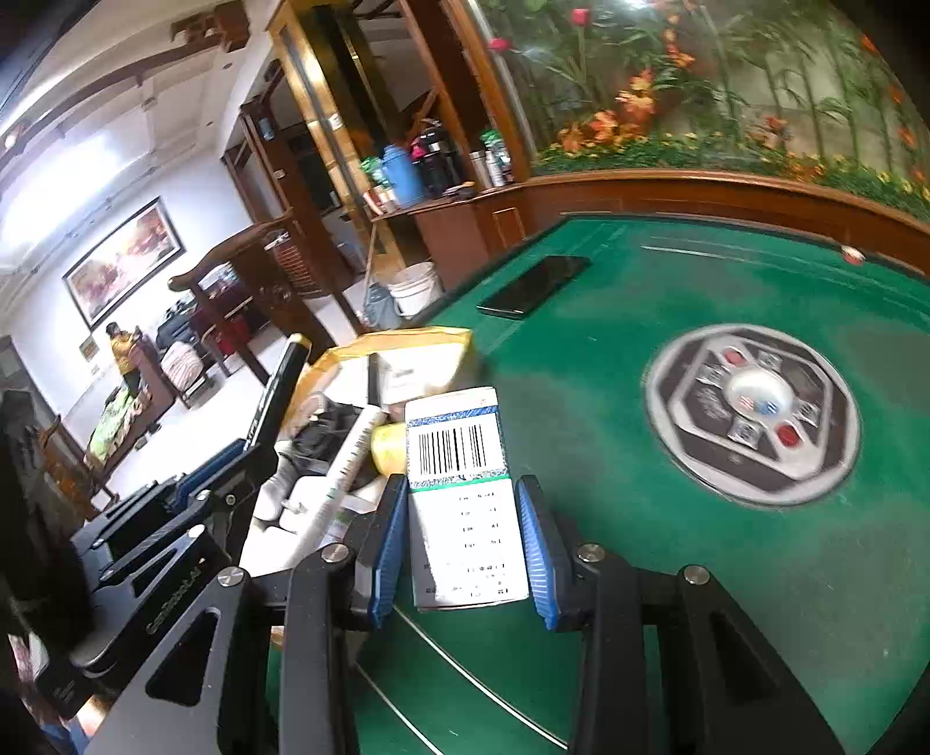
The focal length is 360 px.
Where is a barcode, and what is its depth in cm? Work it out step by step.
Position in the image: (453, 449)
Edge pixels: (419, 455), (484, 446)
Size in pixels = √((484 - 419)² + (455 - 446)²) = 66 px
Actual size ≈ 2.3 cm
Depth = focal length · actual size / size in pixels = 360 · 2.3 / 66 = 12.5 cm
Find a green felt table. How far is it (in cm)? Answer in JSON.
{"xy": [693, 532], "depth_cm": 16.1}
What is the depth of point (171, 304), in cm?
320.2
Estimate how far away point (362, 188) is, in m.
1.896
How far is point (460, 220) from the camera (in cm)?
149.5
